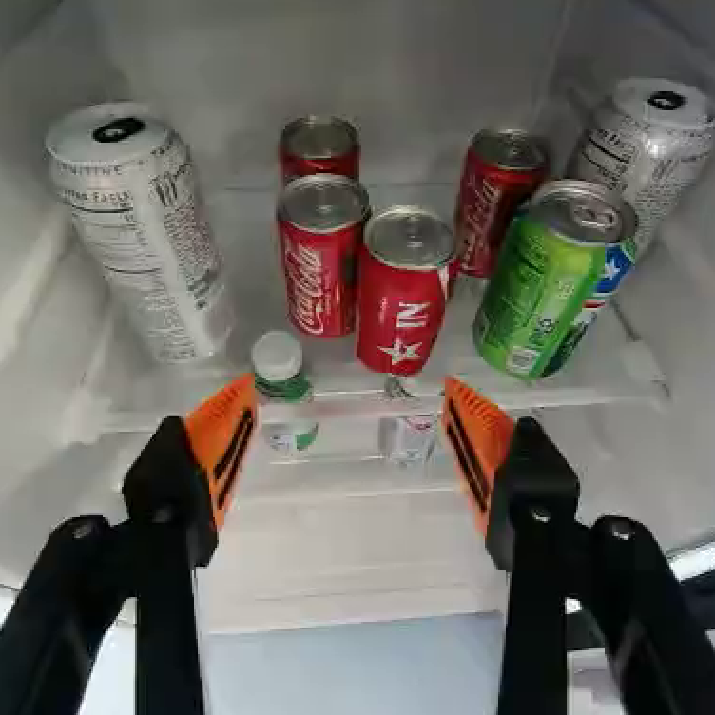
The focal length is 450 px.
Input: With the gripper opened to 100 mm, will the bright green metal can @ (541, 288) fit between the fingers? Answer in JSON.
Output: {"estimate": true}
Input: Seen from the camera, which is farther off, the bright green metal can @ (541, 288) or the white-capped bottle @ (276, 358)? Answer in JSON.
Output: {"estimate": "white-capped bottle"}
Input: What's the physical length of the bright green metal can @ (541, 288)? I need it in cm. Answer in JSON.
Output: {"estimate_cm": 12.5}
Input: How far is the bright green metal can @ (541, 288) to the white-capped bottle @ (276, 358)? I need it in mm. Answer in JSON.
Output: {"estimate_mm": 205}
